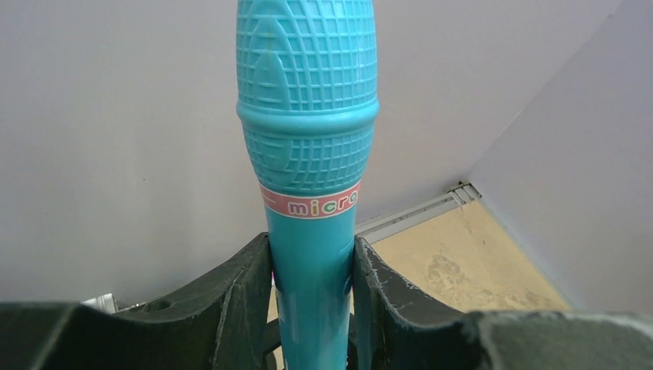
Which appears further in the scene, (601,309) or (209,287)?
(601,309)

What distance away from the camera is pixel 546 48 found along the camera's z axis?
0.49 metres

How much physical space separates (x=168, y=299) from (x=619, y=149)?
67.8 cm

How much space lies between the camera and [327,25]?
8.1 cm

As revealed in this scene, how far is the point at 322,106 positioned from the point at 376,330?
0.190 feet

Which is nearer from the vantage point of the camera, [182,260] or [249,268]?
[249,268]

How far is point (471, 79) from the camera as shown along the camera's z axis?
0.47m

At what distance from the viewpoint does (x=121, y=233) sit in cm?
36.5

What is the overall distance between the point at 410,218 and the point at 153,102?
0.53 m

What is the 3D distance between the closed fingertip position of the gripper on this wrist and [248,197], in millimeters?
299

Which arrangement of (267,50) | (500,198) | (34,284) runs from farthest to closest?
(500,198), (34,284), (267,50)

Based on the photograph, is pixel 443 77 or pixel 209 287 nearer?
pixel 209 287

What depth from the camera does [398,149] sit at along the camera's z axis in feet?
1.71

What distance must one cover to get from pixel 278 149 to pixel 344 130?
0.02 meters

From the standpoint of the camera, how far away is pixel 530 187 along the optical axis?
0.66 m

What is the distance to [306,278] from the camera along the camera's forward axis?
12.1 centimetres

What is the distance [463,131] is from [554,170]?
0.20m

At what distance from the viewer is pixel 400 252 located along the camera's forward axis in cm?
61.0

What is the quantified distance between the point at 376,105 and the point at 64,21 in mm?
213

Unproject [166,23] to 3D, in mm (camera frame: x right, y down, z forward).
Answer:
(-113, -113, 225)

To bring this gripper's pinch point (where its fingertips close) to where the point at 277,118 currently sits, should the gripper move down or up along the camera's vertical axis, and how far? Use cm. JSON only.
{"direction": "up", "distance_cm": 4.3}

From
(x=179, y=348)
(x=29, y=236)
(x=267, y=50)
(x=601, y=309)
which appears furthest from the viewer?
(x=601, y=309)

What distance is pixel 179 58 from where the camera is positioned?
0.25 m

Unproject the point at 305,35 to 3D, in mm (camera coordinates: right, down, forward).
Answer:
(-6, -37, 81)

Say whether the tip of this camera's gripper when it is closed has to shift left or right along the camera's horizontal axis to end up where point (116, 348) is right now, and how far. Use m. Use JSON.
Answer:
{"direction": "left", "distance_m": 0.019}

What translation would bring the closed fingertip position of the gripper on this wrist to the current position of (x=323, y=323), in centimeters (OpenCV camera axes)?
(0.5, 3.0, -1.5)

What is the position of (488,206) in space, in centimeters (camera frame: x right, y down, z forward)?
(35.4, 4.3, 74.4)
